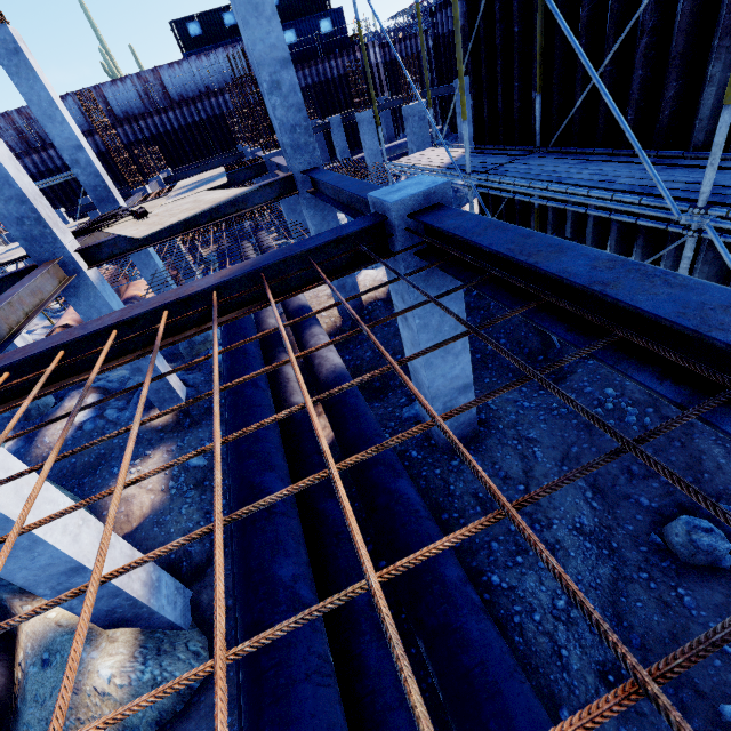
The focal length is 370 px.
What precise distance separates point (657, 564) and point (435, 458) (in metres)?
2.55

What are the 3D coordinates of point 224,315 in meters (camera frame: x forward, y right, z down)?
(3.49, -1.35, -0.47)

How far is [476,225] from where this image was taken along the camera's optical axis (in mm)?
2668

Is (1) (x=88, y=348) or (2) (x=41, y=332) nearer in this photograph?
(1) (x=88, y=348)

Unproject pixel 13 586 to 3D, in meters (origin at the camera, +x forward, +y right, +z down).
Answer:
(4.90, -4.73, 2.96)

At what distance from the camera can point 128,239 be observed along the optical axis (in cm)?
714

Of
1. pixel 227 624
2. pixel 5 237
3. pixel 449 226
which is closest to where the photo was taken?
pixel 449 226

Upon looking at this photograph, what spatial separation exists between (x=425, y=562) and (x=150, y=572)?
13.3 ft

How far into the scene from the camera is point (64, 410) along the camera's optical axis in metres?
10.1

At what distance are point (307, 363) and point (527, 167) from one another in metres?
5.20

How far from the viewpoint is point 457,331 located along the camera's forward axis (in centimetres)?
421

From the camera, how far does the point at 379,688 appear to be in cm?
288

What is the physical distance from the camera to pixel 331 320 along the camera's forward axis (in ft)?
32.0

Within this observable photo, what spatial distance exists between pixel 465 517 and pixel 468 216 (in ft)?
11.3

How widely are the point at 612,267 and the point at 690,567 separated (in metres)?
3.53

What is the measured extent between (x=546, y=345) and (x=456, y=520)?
364 centimetres

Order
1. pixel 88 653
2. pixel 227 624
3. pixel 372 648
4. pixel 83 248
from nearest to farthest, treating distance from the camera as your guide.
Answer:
1. pixel 372 648
2. pixel 88 653
3. pixel 227 624
4. pixel 83 248

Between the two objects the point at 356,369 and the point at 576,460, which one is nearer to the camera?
the point at 576,460

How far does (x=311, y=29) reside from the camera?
27031mm

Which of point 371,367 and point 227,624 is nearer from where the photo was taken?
point 227,624

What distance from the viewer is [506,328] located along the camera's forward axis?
22.7 feet

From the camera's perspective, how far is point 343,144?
67.9 feet

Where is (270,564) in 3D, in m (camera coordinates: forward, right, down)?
(3.19, -0.83, 1.74)
